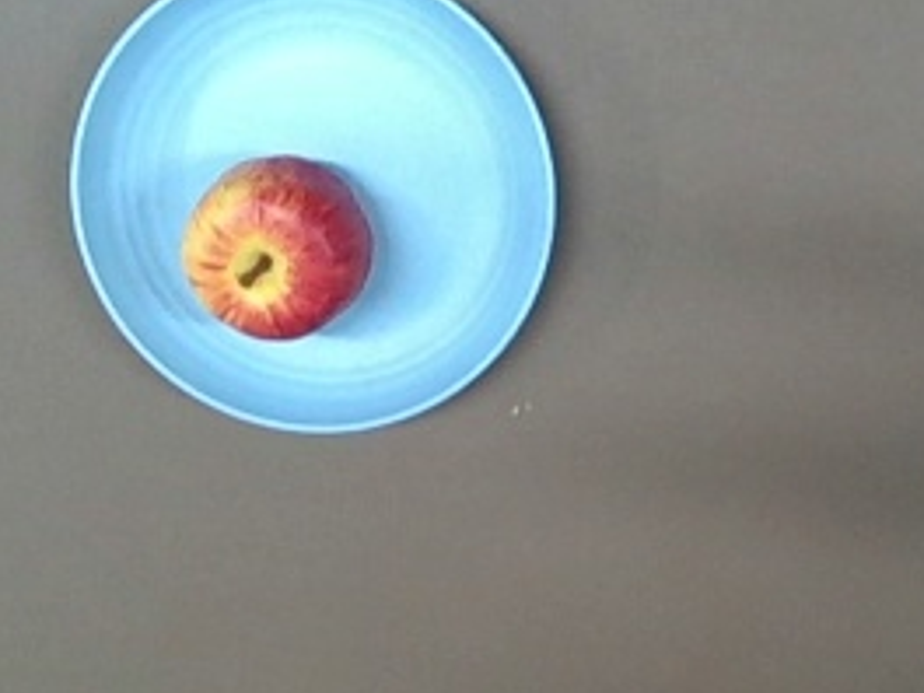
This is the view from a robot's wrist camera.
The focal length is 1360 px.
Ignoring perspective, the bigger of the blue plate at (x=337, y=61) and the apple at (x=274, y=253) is the blue plate.
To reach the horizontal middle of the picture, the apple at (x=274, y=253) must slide right.
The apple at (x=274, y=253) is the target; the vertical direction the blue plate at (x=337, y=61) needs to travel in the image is down.
